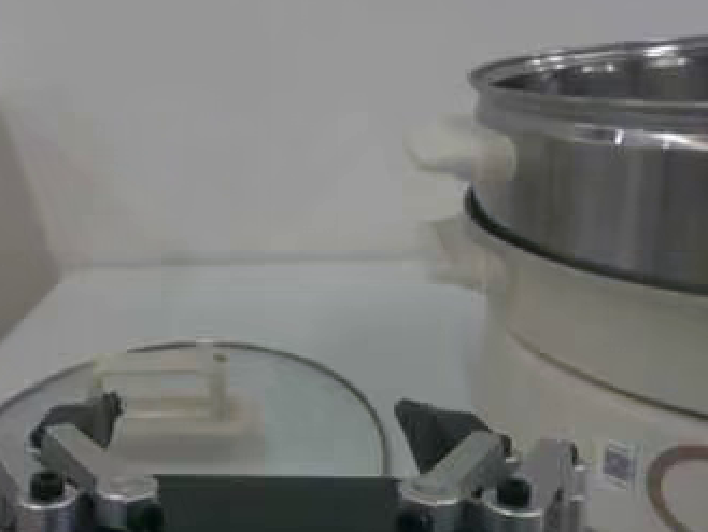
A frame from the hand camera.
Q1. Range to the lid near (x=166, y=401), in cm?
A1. Looks like 42.0 centimetres.

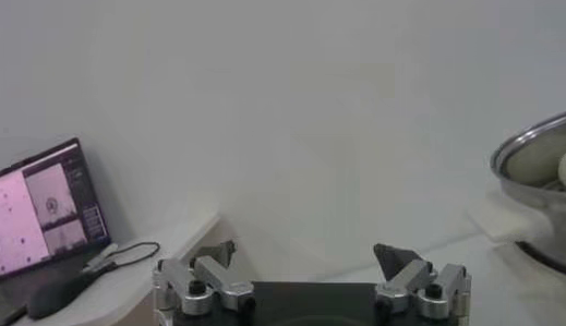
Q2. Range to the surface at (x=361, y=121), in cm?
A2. Looks like 66.9 centimetres.

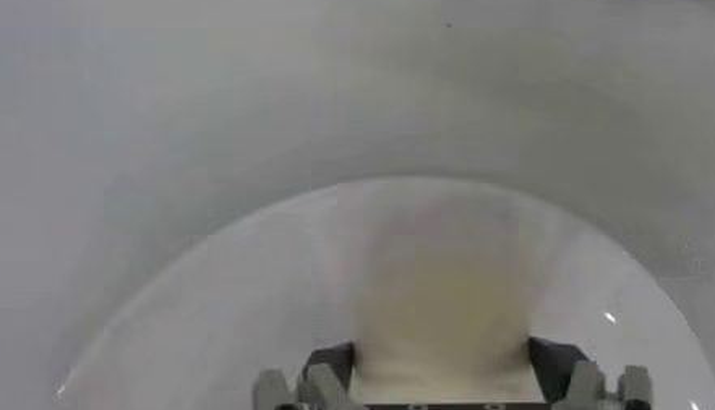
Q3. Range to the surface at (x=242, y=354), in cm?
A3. Looks like 22.7 centimetres.

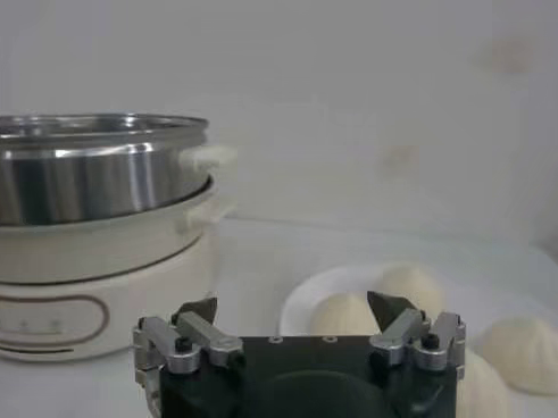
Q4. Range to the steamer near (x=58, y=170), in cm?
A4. Looks like 29.6 centimetres.

